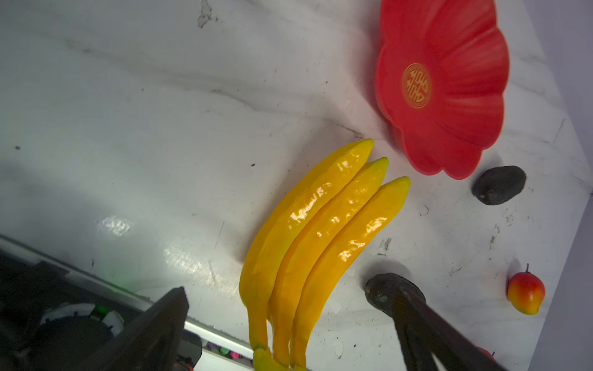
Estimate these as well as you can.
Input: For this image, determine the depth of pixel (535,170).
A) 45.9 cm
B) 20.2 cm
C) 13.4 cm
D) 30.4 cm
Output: A
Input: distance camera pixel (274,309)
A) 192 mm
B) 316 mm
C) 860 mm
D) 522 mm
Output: A
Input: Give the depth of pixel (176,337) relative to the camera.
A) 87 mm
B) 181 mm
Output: A
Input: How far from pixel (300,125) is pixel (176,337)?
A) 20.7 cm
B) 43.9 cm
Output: A
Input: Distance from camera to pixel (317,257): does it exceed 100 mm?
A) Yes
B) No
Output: A
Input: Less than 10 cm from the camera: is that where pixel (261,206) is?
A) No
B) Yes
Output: A
